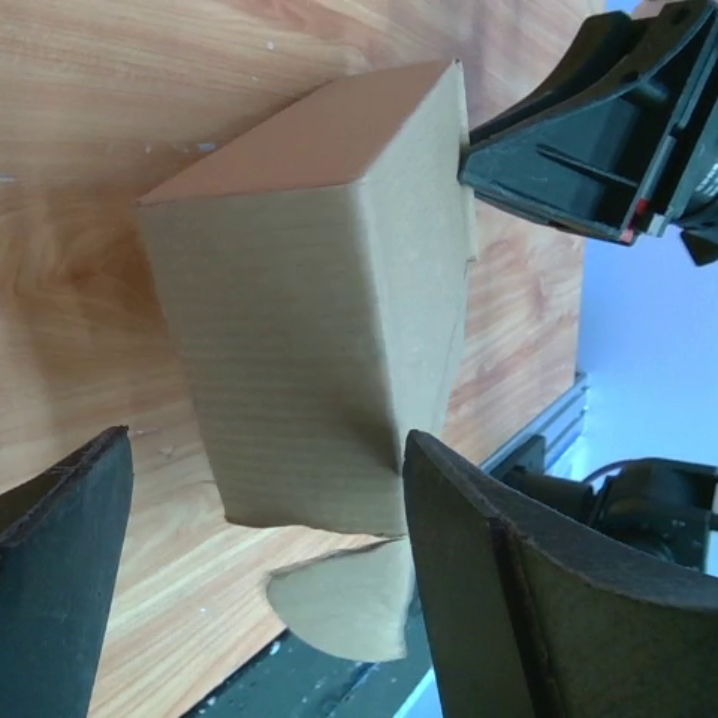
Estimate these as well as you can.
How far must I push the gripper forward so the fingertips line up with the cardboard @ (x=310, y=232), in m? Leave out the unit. 0.024
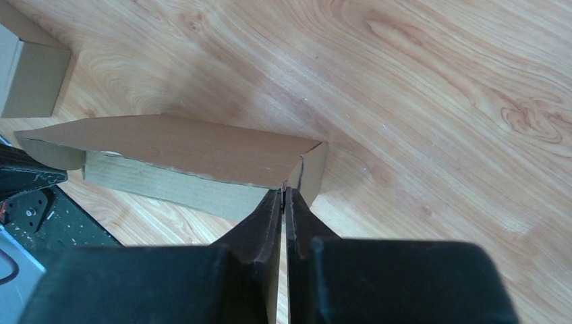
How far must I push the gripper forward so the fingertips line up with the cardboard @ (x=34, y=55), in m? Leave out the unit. 0.189
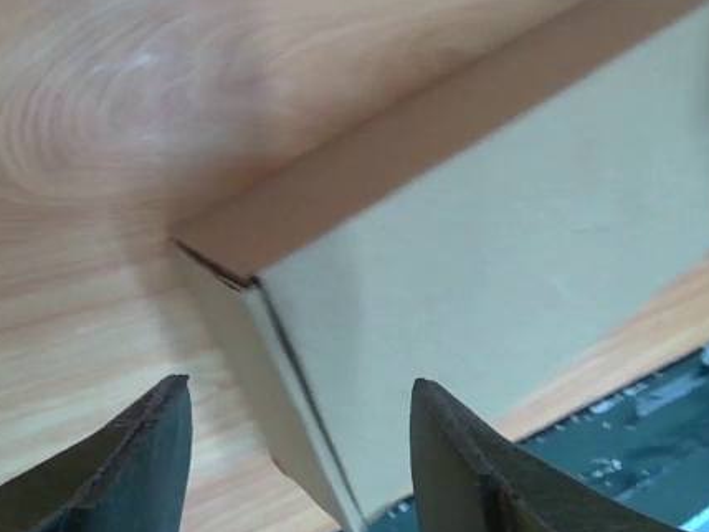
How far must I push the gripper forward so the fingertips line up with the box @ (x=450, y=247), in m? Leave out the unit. 0.053
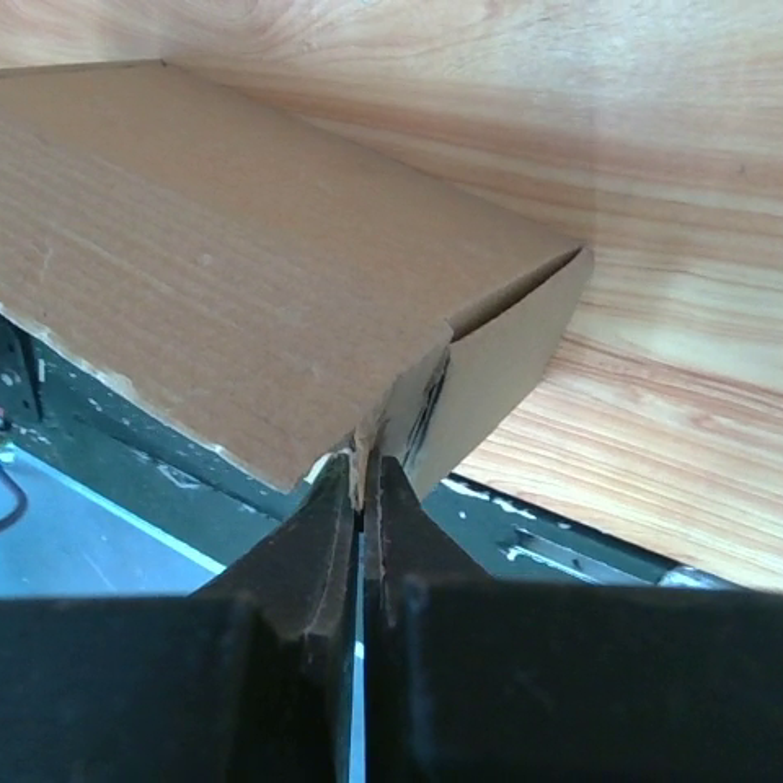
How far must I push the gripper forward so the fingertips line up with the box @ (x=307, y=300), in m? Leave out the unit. 0.026
